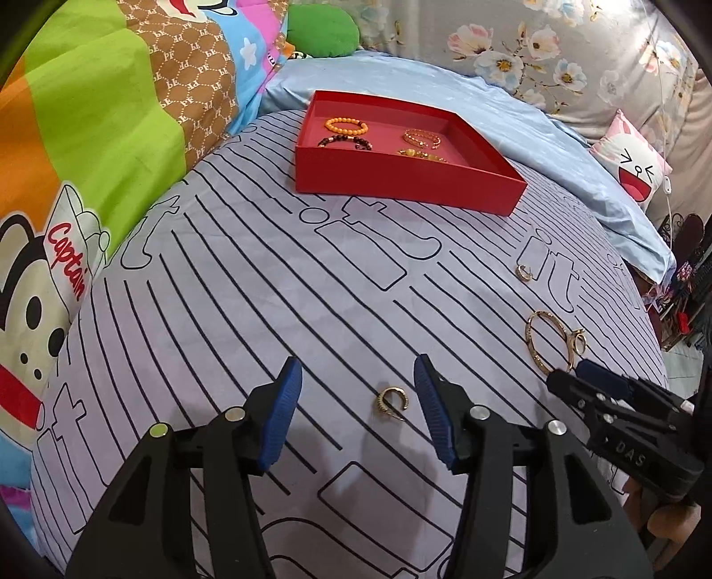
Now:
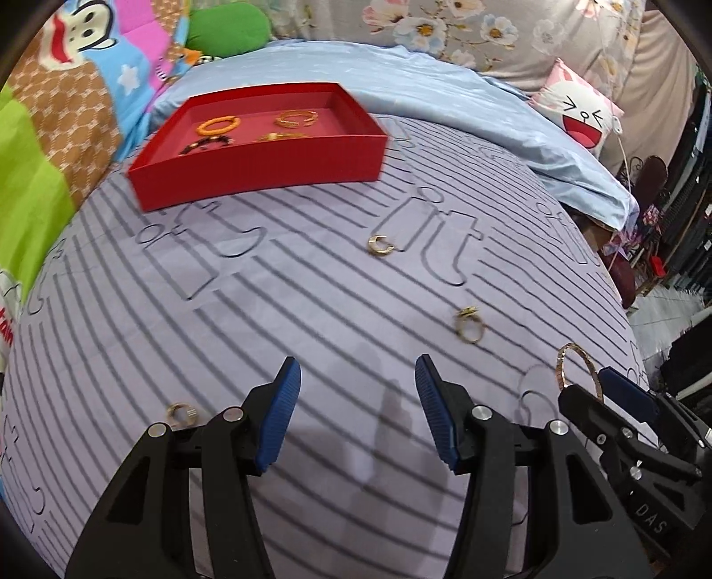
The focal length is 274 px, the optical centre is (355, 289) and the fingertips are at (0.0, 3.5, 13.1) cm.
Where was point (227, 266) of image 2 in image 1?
[415, 266]
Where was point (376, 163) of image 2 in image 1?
[513, 203]
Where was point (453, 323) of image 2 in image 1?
[569, 340]
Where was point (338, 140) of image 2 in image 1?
[487, 176]
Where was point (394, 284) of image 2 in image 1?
[535, 305]
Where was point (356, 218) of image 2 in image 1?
[503, 247]
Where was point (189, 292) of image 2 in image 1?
[384, 284]
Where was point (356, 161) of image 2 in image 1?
[500, 198]
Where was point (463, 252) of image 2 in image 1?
[569, 287]
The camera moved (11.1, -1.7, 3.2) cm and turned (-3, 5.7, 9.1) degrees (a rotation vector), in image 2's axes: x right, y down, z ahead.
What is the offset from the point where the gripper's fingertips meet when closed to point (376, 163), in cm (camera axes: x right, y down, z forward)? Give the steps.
Match in image 1: (513, 203)
Lens distortion: too large to triangulate
Depth ~ 23.6 cm
Right of the camera ~ 1.9 cm
Down from the camera ~ -11.7 cm
Offset = (right, down, depth) - fingertips = (1.9, -11.7, 23.6) - (0.0, 3.5, 13.1) = (1.9, -15.2, 10.5) cm
Between the fingers? no
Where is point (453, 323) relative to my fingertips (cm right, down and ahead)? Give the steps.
Match in image 1: (569, 340)
Lens distortion: too large to triangulate
Depth ~ 17.4 cm
Right of the camera ~ 6.5 cm
Down from the camera ~ 2.3 cm
Offset = (right, down, depth) - fingertips = (6.5, 2.3, 17.4) - (0.0, 3.5, 13.1) = (6.5, -1.2, 4.3) cm
Between the fingers? no
